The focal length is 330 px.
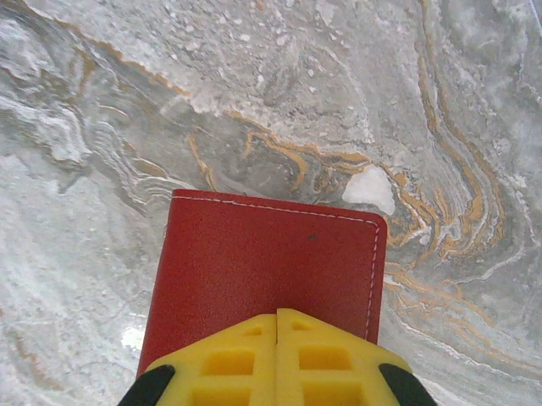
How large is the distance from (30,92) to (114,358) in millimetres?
125

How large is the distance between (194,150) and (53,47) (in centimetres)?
8.0

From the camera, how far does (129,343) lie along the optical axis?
14.5 centimetres

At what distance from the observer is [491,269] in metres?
0.130

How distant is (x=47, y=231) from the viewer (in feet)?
0.485

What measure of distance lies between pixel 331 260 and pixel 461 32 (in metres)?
0.108

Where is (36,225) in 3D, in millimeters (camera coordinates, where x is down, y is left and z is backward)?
(10, 107, -148)

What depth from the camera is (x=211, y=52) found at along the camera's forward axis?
0.459ft

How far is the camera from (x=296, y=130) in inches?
5.39

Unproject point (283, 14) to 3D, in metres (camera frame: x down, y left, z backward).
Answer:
(-0.079, -0.005, -0.137)

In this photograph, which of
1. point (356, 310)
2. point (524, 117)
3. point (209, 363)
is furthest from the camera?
point (524, 117)

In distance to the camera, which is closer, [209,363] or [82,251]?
[209,363]

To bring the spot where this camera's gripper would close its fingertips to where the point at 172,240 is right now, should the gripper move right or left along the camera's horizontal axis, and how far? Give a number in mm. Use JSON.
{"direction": "left", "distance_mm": 33}

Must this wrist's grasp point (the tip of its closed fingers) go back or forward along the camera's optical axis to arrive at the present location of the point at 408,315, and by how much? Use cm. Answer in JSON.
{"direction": "forward", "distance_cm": 4.0}

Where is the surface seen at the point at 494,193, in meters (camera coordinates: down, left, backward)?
(-0.004, -0.088, -0.130)

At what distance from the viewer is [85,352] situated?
147mm

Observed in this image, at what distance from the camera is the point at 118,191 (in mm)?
144

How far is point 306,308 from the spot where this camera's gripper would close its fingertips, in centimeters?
1.0

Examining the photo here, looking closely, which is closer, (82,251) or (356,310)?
(356,310)

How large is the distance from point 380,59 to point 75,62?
132 mm

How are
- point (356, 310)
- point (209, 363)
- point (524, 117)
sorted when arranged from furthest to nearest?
point (524, 117), point (356, 310), point (209, 363)

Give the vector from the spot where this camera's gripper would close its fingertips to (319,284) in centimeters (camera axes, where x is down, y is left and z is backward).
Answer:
(-1.2, -1.3, -0.3)

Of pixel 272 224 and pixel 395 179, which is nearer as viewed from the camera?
pixel 272 224

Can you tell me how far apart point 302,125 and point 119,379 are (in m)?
0.137

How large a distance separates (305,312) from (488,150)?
0.324 ft

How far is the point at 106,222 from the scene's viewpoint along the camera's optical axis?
0.476ft

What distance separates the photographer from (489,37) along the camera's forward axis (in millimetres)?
129
